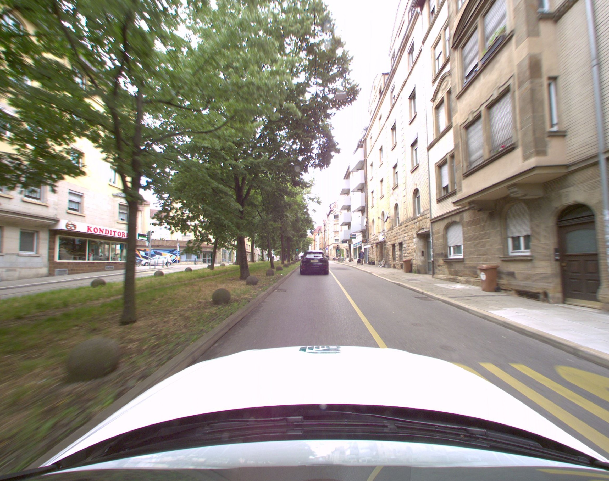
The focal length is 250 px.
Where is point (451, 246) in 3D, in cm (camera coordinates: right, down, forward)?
(725, 29, 1211)

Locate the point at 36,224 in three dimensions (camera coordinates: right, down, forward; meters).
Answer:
(-17.39, -0.99, 17.53)

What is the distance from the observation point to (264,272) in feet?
53.8

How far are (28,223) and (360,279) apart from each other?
21160 mm

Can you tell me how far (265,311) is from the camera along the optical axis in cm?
666

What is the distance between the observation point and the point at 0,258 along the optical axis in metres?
15.7

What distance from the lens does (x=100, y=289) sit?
31.3ft

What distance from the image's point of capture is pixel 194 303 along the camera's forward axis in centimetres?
710

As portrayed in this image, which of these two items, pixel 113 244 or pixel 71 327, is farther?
pixel 113 244

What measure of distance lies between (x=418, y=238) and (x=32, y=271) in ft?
82.7

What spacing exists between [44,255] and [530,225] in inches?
1051

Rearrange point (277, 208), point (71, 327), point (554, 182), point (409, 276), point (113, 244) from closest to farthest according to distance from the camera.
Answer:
point (71, 327), point (554, 182), point (277, 208), point (409, 276), point (113, 244)

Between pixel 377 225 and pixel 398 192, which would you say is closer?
pixel 398 192

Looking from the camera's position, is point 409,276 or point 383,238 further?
point 383,238

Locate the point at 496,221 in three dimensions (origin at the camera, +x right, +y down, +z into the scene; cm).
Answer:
(688, -68, 874)

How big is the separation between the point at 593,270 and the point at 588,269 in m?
0.12

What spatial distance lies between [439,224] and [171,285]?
1328 cm

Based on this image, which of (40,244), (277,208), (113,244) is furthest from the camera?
(113,244)

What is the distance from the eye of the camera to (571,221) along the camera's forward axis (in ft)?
20.4

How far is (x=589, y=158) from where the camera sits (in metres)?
5.62

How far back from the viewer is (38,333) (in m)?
4.50

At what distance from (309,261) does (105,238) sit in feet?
61.7

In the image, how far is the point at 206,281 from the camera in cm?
1149
